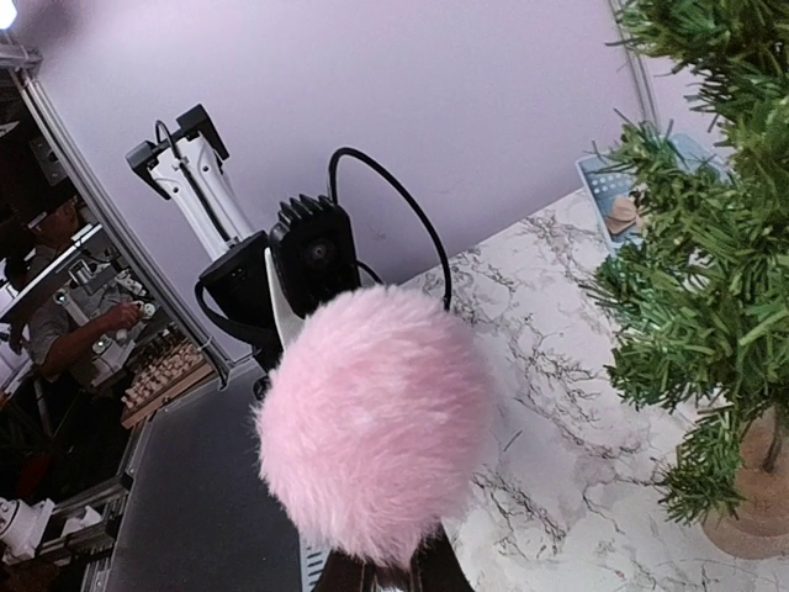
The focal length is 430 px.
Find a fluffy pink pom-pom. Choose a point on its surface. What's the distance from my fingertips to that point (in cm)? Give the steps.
Where the fingertips would meet: pixel (388, 507), depth ≈ 9.4 cm
Fluffy pink pom-pom: pixel (374, 413), depth ≈ 6.8 cm
Ahead = object depth - fingertip depth = 6.8 - 9.4 = -2.6 cm
Right of the fingertips ≈ -0.3 cm
Down from the fingertips ≈ -3.2 cm
Distance = sqrt(ahead^2 + right^2 + down^2) = sqrt((-2.6)^2 + (-0.3)^2 + (-3.2)^2) = 4.1 cm
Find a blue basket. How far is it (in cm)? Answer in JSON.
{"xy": [604, 185], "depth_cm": 64.3}
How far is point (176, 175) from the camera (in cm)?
34.9
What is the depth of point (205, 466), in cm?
58.4
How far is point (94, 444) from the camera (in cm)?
255.3
